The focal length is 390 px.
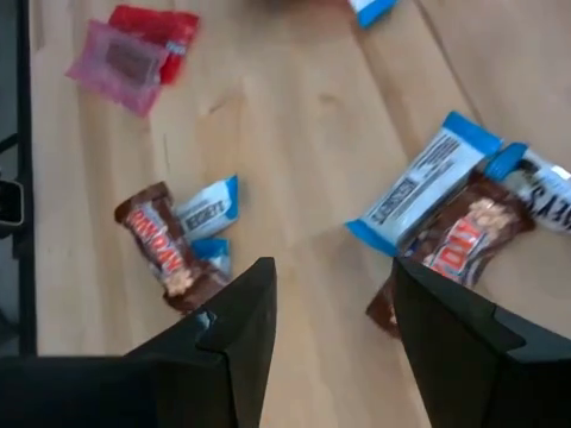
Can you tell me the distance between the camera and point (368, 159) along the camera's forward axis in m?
0.24

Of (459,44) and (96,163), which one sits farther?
(96,163)

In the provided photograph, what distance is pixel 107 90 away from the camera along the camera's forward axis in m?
0.36

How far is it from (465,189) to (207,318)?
16.5cm

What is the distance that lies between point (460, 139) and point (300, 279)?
0.12 metres

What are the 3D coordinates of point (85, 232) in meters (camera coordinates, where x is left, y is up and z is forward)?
(0.165, -0.015, 0.328)

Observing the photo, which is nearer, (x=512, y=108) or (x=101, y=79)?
(x=512, y=108)

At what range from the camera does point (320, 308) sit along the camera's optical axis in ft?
0.75

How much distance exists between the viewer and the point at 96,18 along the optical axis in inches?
15.52

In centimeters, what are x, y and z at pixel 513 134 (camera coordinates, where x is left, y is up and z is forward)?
(-12.4, 4.3, 20.3)

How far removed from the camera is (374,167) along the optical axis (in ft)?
0.77

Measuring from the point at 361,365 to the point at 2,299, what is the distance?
329mm

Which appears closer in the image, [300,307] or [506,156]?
[506,156]

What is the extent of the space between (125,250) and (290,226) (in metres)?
0.14

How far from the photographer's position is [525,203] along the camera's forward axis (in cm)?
18.1

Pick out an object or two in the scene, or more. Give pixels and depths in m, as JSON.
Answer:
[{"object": "blue-white bar", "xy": [422, 178], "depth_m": 0.206}]

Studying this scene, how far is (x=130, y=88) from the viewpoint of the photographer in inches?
13.43

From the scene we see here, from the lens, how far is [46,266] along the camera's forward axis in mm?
339
